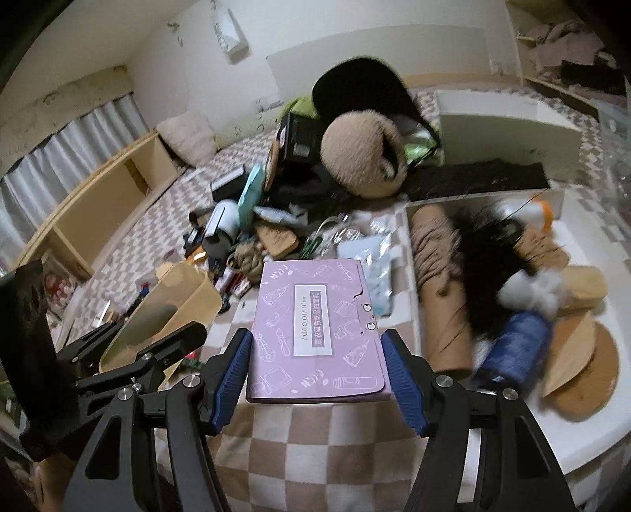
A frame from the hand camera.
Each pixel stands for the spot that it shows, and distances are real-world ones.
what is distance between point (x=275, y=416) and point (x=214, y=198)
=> They're about 447 millimeters apart.
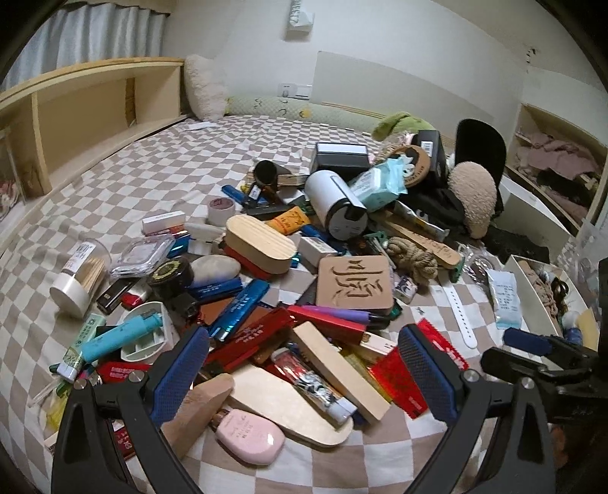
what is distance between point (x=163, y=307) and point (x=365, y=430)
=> They're about 197 millimeters apart.
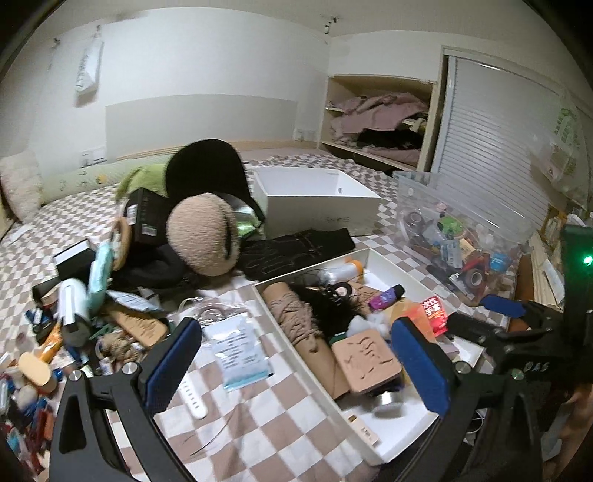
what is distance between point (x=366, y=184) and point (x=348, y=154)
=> They're about 548 millimeters apart.
